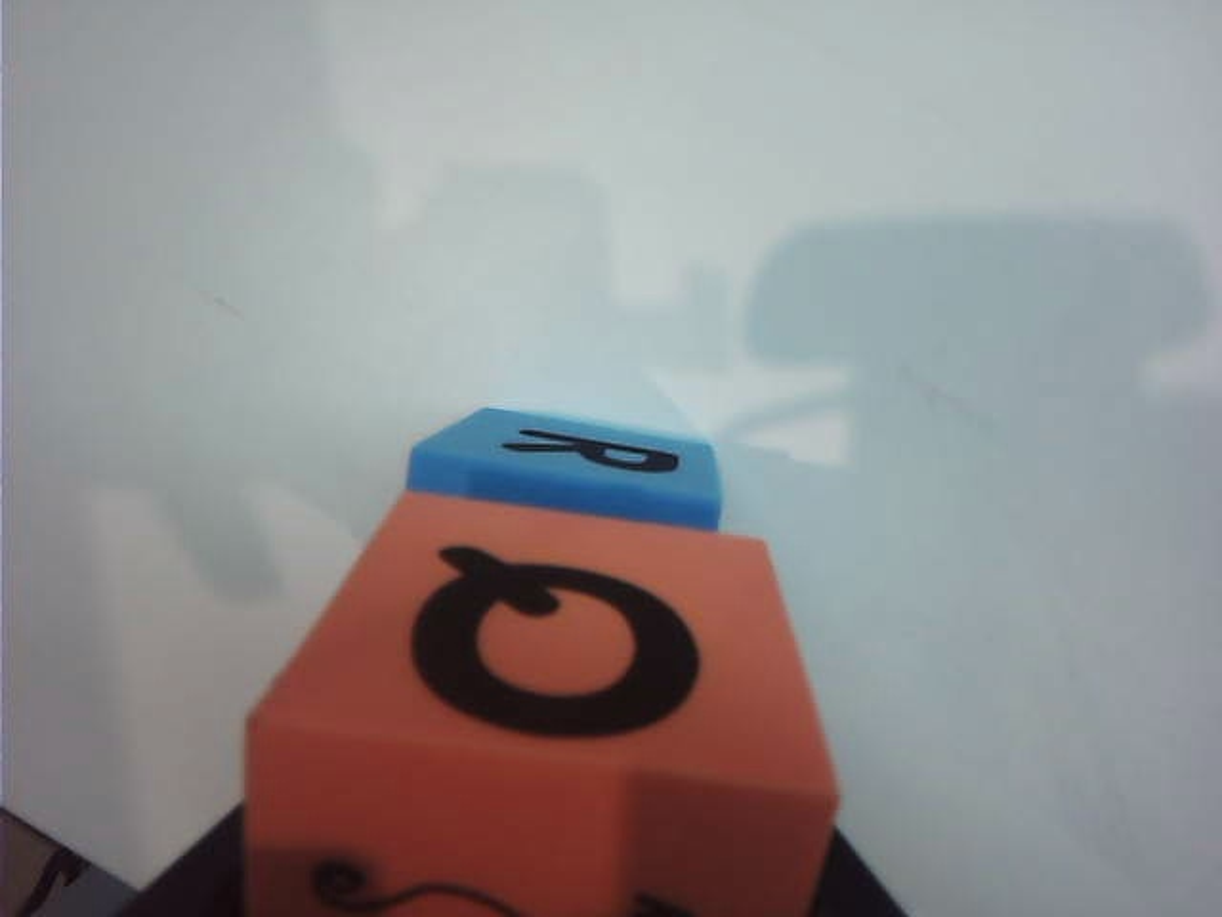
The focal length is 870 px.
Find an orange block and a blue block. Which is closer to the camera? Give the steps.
Orange block: pixel (545, 707), depth: about 7.8 cm
Blue block: pixel (571, 470), depth: about 13.8 cm
Compare the depths: 7.8 < 13.8
Closer to the camera: orange block
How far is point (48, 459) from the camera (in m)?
0.195
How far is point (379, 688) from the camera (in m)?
0.078
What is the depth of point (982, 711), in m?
0.185
